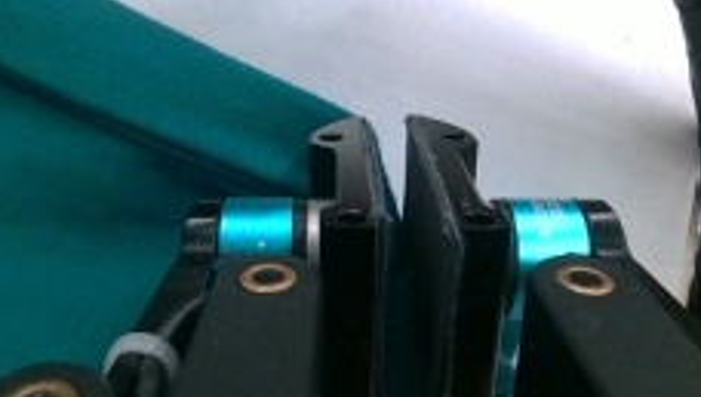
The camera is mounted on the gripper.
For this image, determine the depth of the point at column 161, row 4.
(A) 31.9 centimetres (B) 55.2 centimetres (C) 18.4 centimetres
(C) 18.4 centimetres
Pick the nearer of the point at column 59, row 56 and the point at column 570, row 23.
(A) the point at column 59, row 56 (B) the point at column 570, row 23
(A) the point at column 59, row 56
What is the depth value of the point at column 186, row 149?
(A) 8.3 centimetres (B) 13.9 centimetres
(B) 13.9 centimetres
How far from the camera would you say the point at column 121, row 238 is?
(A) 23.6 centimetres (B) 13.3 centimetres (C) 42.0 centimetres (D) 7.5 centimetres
(B) 13.3 centimetres
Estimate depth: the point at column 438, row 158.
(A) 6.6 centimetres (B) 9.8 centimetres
(B) 9.8 centimetres
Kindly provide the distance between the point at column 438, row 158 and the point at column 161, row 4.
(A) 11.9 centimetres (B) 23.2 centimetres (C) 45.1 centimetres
(A) 11.9 centimetres
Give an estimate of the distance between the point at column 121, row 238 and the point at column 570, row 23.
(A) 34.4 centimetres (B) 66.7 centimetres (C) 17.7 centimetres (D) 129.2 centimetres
(C) 17.7 centimetres
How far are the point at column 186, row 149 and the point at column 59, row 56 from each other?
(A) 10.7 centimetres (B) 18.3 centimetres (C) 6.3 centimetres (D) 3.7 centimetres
(D) 3.7 centimetres
